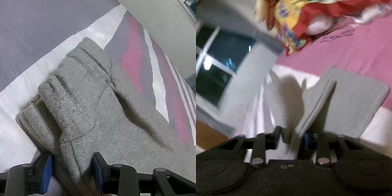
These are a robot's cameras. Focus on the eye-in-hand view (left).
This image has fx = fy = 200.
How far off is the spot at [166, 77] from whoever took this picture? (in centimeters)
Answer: 65.9 centimeters or so.
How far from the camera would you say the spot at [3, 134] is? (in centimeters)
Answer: It's roughly 11.3 centimeters from the lens.
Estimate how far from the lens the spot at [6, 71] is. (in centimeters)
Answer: The depth is 14.2 centimeters.
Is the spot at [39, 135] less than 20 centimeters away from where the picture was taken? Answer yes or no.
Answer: Yes
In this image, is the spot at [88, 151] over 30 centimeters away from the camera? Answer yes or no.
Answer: No
